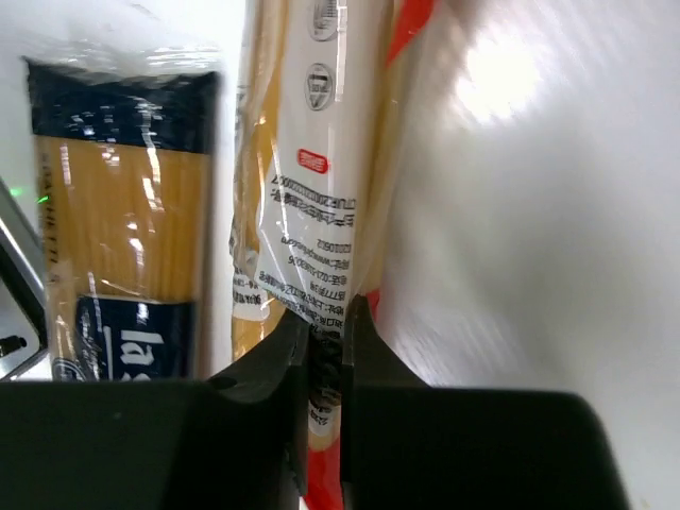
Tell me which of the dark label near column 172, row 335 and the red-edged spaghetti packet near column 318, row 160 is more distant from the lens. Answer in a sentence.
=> Of the dark label near column 172, row 335 and the red-edged spaghetti packet near column 318, row 160, the one sitting further away is the dark label.
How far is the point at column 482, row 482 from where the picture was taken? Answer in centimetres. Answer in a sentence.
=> The z-distance from the camera to the point at column 482, row 482 is 2.9 centimetres.
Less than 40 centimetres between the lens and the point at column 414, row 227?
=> Yes.
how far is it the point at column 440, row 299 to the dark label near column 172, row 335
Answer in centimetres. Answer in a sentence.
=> As the crow flies, the point at column 440, row 299 to the dark label near column 172, row 335 is 11.6 centimetres.
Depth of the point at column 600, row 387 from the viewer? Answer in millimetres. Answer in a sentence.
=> The distance from the camera to the point at column 600, row 387 is 152 millimetres.
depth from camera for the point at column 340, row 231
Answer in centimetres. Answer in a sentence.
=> The z-distance from the camera to the point at column 340, row 231 is 10.9 centimetres.
